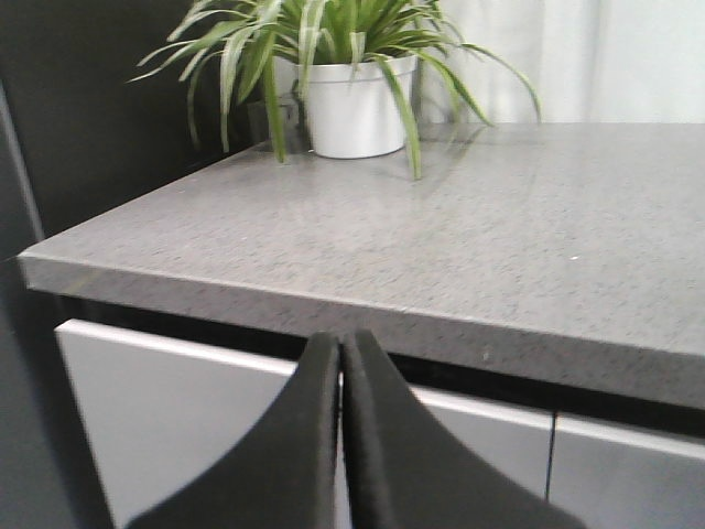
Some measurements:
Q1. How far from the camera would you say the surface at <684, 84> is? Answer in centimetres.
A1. The surface at <684, 84> sits about 79.0 cm away.

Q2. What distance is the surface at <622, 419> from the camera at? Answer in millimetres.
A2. Roughly 356 mm from the viewpoint.

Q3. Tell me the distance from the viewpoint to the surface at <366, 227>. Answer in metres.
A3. Looks like 0.526 m.

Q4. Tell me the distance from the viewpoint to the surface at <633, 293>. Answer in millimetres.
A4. Around 375 mm.

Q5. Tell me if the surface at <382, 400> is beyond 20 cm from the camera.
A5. No

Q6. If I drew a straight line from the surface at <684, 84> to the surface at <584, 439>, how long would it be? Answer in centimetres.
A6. I'd say 65.8 cm.

